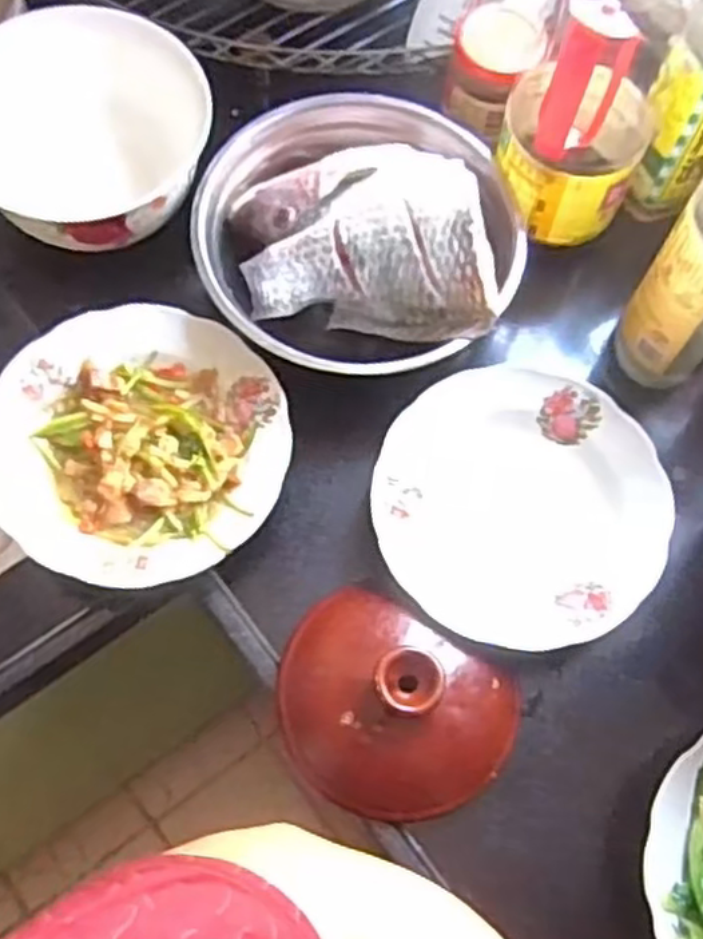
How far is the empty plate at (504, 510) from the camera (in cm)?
60.2
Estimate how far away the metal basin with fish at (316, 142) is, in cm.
63.3
